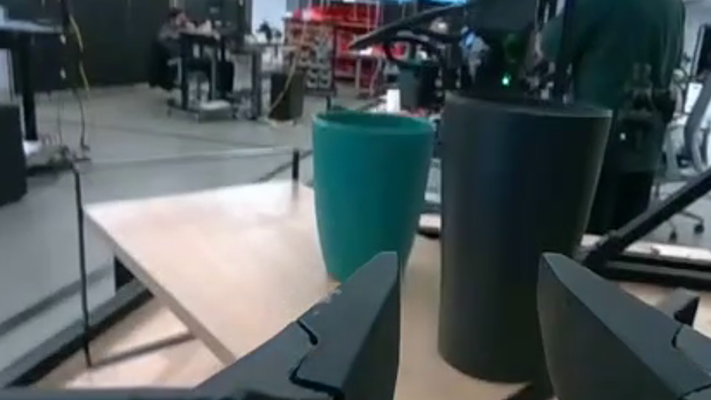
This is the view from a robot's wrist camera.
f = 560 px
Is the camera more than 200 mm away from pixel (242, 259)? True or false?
True.
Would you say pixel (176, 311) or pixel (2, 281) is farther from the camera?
Pixel (2, 281).
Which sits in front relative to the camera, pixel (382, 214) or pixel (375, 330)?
Pixel (375, 330).
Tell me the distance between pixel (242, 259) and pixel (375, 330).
325 mm.
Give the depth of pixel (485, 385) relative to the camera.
258 mm.
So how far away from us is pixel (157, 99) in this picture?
6532 mm.
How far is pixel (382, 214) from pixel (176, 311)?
127 mm.
